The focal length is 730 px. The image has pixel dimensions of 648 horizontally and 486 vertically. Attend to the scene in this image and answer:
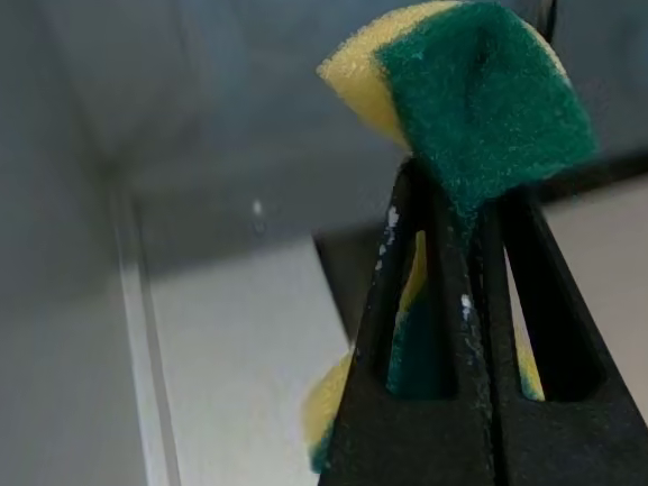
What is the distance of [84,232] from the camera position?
576 millimetres

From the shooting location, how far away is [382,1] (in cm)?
67.7

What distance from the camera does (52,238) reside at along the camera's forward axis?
1.639ft

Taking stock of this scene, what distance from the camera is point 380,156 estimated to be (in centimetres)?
74.9

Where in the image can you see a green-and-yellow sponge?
[478, 94]
